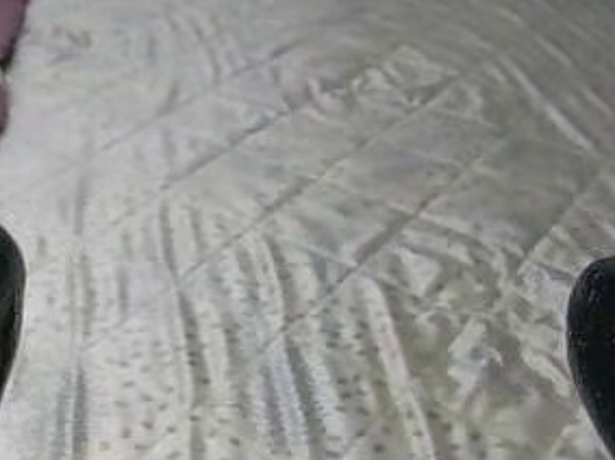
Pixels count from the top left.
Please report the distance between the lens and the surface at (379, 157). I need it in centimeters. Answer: 83.2 centimeters.
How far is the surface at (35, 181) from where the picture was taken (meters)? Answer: 0.767 meters.
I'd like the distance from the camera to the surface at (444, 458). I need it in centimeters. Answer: 54.1 centimeters.
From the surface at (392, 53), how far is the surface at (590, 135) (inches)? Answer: 10.0 inches.
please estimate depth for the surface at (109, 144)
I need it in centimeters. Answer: 82.7 centimeters.
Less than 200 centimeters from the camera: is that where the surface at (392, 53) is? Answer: Yep.
